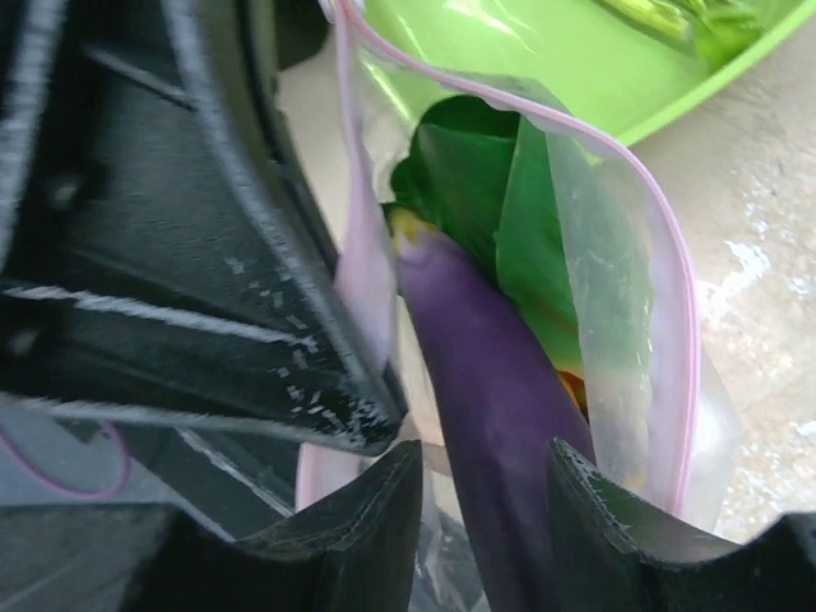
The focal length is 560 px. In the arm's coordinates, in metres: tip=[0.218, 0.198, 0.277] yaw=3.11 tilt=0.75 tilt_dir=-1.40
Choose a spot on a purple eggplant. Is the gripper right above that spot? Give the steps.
Purple eggplant: at (506, 408)
Going straight down, the gripper lands at: (484, 447)
Error right in the image ≈ 0.005 m
Error up in the image ≈ 0.010 m
Image right, in the arm's axes = (cos(yaw), sin(yaw)) = (cos(3.11), sin(3.11)) = (-1.000, 0.032)
Image up, in the arm's axes = (-sin(yaw), cos(yaw)) = (-0.032, -1.000)
Move = error right × image right + error up × image up = 0.005 × (-1.000, 0.032) + 0.010 × (-0.032, -1.000) = (-0.005, -0.010) m
Goal = tip + move = (0.218, 0.198) + (-0.005, -0.010) = (0.213, 0.188) m
Distance to move = √((-0.005)² + (-0.010)²) = 0.011 m
Lined up (within 0.02 m)? 0.011 < 0.02, so yes
